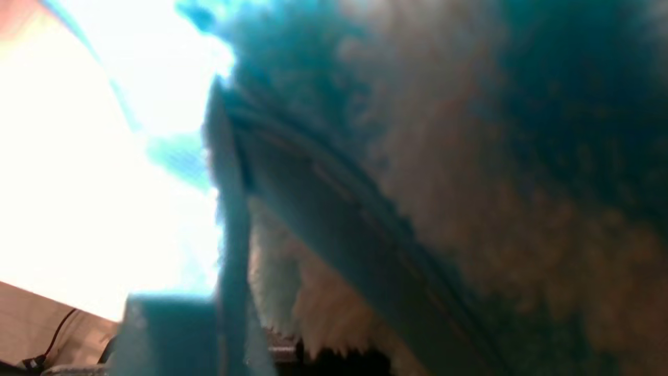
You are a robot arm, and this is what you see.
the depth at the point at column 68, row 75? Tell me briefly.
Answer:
13.7 in or so.
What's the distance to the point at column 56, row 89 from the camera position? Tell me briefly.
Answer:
Roughly 13.7 in.
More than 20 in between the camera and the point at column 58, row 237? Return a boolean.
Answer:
false
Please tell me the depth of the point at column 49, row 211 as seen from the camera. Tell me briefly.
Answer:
The camera is 13.1 in from the point at column 49, row 211.
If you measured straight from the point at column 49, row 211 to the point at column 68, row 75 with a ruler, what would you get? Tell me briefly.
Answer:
Approximately 5.5 in.
